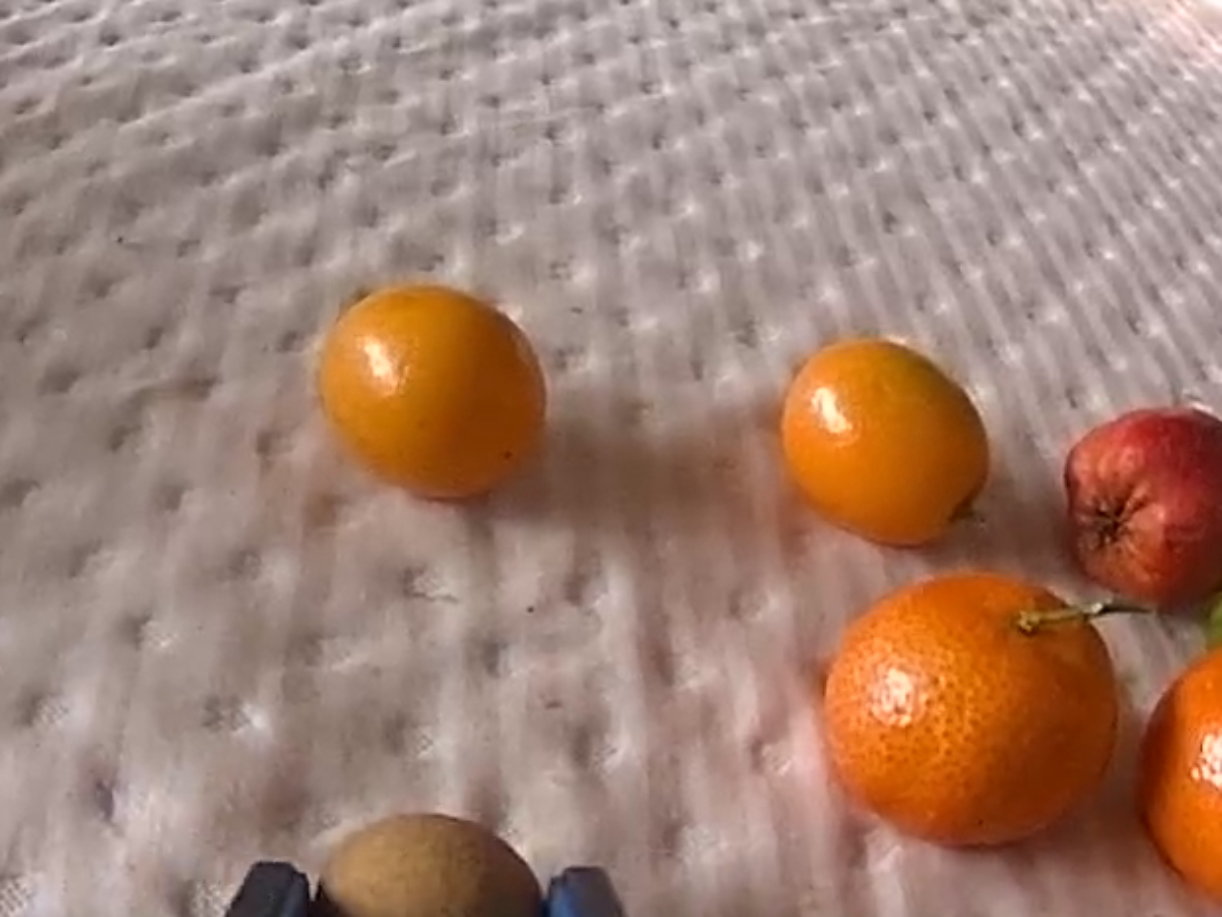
Which of the orange fruit at pixel (975, 707) or the small fruit at pixel (886, 451) survives longer if the picture is cropped upward from its bottom?
1) the orange fruit 2) the small fruit
2)
With the camera held level facing north, which way from centre lies the small fruit at pixel (886, 451), east or west?
1) east 2) west
1)
If the left and right halves of the photo were swapped, would the orange fruit at pixel (975, 707) end up in the left half?
1) no 2) yes
2)
